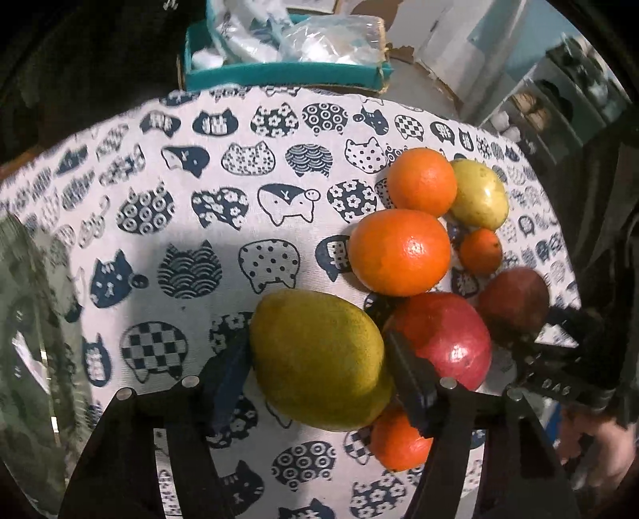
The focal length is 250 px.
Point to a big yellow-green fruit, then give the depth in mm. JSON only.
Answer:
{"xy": [320, 359], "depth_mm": 89}

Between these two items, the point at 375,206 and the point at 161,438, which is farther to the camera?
the point at 375,206

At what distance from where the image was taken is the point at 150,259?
0.12 m

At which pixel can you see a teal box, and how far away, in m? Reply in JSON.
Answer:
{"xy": [280, 68], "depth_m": 0.258}

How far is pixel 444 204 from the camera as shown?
170 mm

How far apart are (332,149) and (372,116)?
67mm

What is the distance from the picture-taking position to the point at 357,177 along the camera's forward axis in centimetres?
19.4

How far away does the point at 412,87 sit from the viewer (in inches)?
39.90

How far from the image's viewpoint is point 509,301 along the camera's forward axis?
14.6cm

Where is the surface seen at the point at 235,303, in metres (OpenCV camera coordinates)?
(-0.048, 0.020, 0.137)

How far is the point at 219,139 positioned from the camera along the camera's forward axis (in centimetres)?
16.5

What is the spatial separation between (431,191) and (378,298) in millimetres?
90

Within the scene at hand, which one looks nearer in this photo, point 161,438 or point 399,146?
point 161,438

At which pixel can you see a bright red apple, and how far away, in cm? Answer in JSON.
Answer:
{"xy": [447, 339], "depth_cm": 10.9}

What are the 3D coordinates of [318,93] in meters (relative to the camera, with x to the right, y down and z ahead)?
(0.001, -0.168, 0.190)

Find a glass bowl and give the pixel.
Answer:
(28,339)

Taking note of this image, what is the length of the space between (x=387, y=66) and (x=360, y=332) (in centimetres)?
46.2

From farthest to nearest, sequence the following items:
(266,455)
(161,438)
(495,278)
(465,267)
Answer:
(465,267) → (495,278) → (266,455) → (161,438)

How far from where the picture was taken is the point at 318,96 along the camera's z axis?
188mm

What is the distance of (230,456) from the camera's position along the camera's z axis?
0.10 meters

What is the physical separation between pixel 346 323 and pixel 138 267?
12.0 cm
